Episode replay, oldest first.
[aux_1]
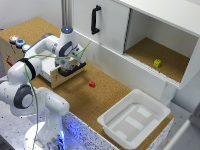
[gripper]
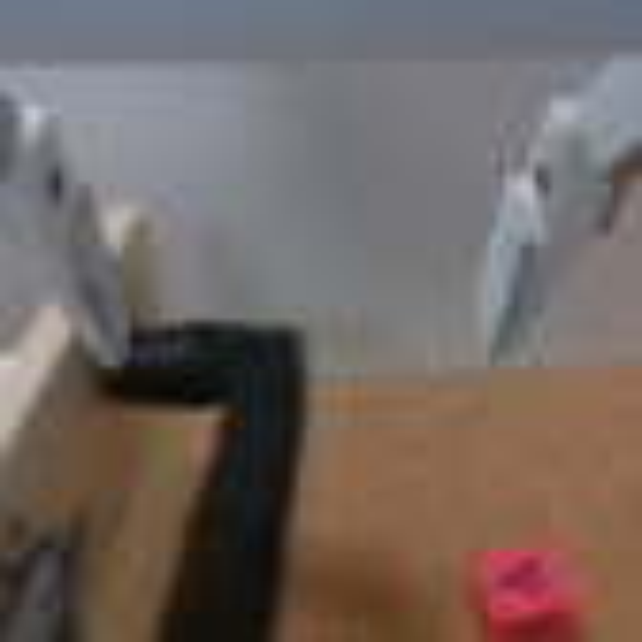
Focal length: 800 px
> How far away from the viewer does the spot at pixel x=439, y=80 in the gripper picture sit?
about 40.4 centimetres
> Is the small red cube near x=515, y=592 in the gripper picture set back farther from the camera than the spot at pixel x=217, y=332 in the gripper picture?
yes
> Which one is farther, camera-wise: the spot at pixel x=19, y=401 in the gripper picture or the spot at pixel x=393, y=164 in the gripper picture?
the spot at pixel x=393, y=164 in the gripper picture
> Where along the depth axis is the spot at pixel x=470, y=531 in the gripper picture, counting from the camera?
about 40.9 centimetres
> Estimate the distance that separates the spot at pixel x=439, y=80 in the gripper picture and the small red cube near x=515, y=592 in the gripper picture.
about 24.7 centimetres
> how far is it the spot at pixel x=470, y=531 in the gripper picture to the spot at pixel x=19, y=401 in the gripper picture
about 25.0 centimetres
